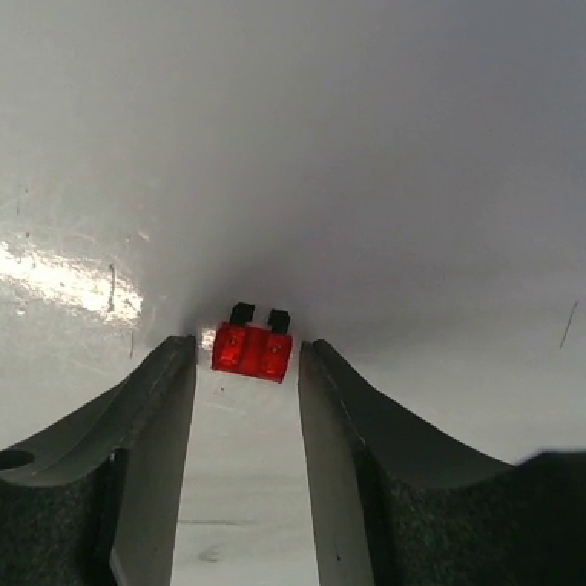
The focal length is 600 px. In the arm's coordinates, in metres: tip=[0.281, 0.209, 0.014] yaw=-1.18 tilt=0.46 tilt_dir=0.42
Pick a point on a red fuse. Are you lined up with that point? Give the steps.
Red fuse: pixel (247, 350)
Spot straight below the gripper: (234, 351)
Error right in the picture ≈ 0.003 m
Error up in the picture ≈ 0.002 m
Picture right, in the arm's axes = (cos(yaw), sin(yaw)) = (cos(-1.18), sin(-1.18)) = (0.381, -0.925)
Picture up, in the arm's axes = (-sin(yaw), cos(yaw)) = (0.925, 0.381)
Move = error right × picture right + error up × picture up = 0.003 × (0.381, -0.925) + 0.002 × (0.925, 0.381) = (0.003, -0.002) m
New position = tip + move = (0.281, 0.209) + (0.003, -0.002) = (0.284, 0.207) m
Length of the move = √(0.003² + (-0.002)²) = 0.004 m
Lined up (within 0.02 m)? 0.004 < 0.02, so yes
